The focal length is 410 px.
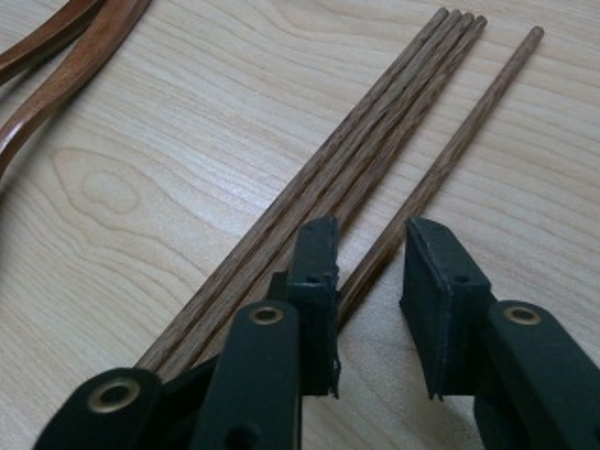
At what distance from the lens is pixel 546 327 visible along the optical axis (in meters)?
0.062

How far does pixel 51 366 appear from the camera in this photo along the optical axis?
4.70 inches

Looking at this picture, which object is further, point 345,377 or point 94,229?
point 94,229

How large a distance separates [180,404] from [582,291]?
100 millimetres

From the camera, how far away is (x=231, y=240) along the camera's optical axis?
12.6cm

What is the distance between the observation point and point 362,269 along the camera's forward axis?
0.113 metres

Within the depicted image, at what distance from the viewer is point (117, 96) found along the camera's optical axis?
0.163 meters

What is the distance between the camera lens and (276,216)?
12.3 cm

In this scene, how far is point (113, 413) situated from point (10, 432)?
0.274 ft

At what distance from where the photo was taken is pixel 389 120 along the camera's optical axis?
12.9 cm

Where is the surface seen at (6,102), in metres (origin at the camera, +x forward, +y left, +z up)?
(0.171, 0.115, 0.049)

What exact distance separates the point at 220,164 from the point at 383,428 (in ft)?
0.309

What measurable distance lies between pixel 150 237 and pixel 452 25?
12.9 centimetres

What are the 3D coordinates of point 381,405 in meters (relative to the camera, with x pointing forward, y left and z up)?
(0.098, -0.020, -0.044)

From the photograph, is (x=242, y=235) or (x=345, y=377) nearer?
(x=345, y=377)

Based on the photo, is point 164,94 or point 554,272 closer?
point 554,272

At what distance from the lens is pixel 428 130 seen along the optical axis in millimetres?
131

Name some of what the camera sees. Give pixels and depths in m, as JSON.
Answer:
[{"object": "single chopstick", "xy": [464, 132], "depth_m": 0.127}]
